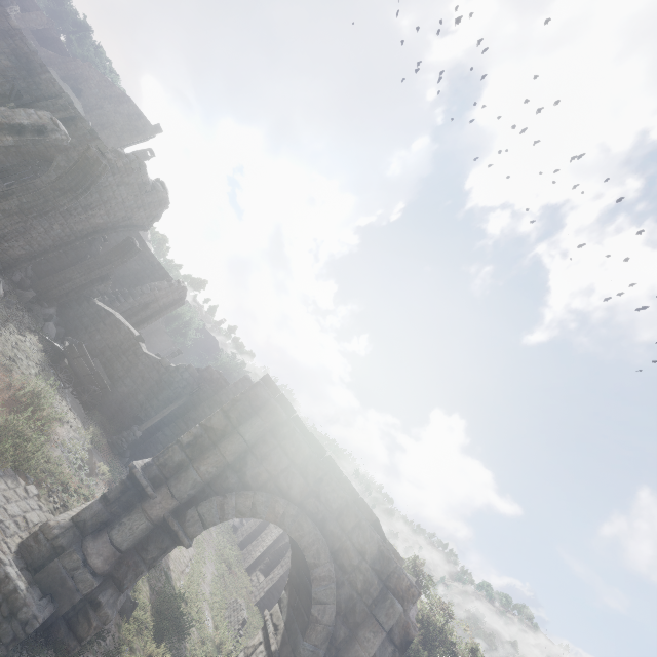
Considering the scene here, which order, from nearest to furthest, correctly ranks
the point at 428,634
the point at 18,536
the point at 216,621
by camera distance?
the point at 18,536, the point at 216,621, the point at 428,634

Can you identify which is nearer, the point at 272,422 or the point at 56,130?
the point at 272,422

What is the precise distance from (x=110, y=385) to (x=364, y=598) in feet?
51.5

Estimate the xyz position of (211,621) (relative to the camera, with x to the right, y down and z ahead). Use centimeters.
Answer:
(-444, 1116, 1251)

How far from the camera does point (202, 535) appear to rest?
801 inches

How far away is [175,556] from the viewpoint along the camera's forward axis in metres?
13.2

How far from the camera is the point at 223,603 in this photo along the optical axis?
49.5 feet

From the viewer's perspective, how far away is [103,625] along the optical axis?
7254 mm

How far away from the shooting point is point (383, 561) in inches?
340

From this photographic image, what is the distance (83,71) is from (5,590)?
65260mm

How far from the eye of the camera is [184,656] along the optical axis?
29.7 ft

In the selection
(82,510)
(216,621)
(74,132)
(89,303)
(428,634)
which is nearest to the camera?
(82,510)

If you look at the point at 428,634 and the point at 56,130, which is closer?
the point at 56,130

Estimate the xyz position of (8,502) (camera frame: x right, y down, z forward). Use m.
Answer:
(-6.89, 3.75, 7.08)

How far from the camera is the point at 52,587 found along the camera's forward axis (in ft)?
20.8

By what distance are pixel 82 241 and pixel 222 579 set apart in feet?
60.6

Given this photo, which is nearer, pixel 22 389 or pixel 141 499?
pixel 141 499

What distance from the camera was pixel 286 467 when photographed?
868 cm

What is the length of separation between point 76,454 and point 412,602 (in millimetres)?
11186

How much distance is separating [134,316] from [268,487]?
22.3m

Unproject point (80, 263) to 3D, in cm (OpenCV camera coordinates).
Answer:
(-1302, -342, 1725)

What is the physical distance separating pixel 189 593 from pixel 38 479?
24.1 feet

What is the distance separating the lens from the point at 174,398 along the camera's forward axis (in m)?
18.0
